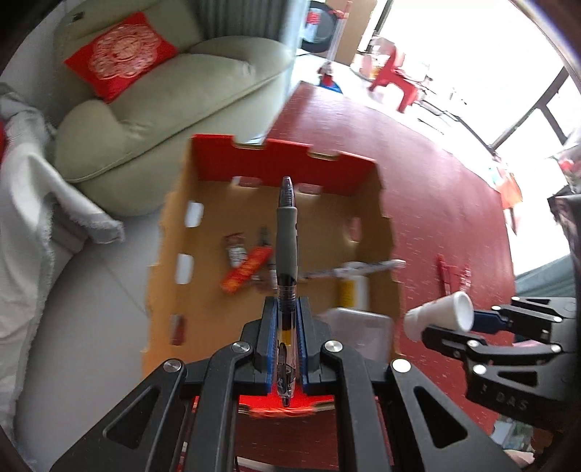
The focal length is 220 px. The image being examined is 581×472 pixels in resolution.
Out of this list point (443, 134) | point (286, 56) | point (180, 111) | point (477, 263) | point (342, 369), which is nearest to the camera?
point (342, 369)

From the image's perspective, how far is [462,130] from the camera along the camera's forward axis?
1.674 metres

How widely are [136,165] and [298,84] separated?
517 mm

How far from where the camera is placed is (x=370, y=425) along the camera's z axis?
0.043 meters

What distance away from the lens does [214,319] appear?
0.249m

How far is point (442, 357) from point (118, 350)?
1007 millimetres

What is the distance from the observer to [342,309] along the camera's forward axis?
0.673 ft

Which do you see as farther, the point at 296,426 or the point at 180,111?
the point at 180,111

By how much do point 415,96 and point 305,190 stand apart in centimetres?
194.9

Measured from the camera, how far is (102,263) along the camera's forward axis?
720mm

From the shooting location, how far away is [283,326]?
10.8 cm

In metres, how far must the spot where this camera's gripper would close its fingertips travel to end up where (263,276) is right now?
0.148

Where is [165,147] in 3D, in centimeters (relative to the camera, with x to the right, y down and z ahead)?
(-38.6, -32.1, 59.1)

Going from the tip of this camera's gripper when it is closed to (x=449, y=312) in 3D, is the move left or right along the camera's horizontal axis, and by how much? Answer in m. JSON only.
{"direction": "right", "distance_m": 0.113}

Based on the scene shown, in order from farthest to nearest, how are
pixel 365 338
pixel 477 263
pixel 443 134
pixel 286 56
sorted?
pixel 443 134
pixel 286 56
pixel 477 263
pixel 365 338

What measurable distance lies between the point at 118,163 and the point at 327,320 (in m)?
0.664

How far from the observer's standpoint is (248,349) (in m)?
0.078

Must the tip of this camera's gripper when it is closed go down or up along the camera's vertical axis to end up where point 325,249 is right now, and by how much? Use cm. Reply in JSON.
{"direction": "up", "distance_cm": 3.2}

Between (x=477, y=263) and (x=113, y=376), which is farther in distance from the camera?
(x=113, y=376)

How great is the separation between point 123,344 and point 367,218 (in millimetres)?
918

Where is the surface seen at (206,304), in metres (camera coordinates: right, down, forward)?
(-0.097, 0.068, 0.254)

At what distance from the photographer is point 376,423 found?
4.3 centimetres

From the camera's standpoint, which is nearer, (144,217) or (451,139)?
(144,217)

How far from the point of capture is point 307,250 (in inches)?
11.86

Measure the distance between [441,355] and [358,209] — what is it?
0.288 meters

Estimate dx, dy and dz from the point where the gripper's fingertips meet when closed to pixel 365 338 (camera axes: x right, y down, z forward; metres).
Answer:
(0.079, 0.056, 0.071)

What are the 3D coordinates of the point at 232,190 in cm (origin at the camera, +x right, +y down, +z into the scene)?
(-7.8, -8.4, 31.2)
